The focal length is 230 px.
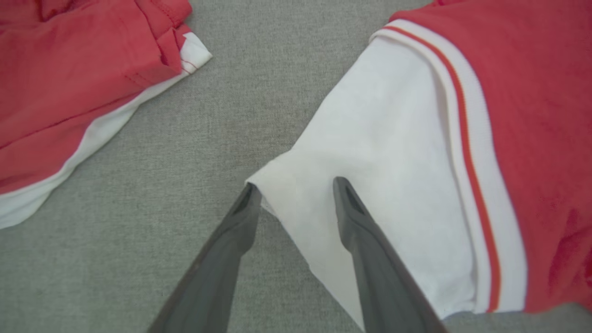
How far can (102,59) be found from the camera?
4.51 inches

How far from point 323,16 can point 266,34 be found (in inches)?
1.44

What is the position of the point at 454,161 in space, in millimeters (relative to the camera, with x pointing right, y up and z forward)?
(69, -1, 96)

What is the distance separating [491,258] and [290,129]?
0.101 meters

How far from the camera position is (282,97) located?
12.3cm

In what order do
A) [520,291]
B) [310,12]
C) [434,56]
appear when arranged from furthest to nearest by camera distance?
[310,12]
[434,56]
[520,291]

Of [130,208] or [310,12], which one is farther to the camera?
[310,12]

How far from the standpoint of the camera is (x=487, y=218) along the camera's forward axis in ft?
0.280

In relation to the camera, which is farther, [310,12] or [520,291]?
[310,12]

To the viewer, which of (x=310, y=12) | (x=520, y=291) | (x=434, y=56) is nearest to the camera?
(x=520, y=291)

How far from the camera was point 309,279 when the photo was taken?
103 mm

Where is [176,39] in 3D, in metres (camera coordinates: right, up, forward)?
(-0.066, 0.068, 0.124)

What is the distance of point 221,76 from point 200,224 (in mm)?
82

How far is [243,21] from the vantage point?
138 millimetres

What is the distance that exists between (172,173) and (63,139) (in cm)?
5.6

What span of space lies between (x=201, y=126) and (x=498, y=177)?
0.455 feet

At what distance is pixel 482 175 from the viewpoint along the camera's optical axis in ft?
0.292

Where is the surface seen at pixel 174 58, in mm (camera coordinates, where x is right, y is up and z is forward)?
(-64, 54, 118)

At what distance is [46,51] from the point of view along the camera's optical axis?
0.123 metres

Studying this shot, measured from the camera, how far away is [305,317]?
101 mm

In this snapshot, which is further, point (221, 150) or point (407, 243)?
point (221, 150)

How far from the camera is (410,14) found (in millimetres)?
114

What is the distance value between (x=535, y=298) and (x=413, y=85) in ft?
0.326
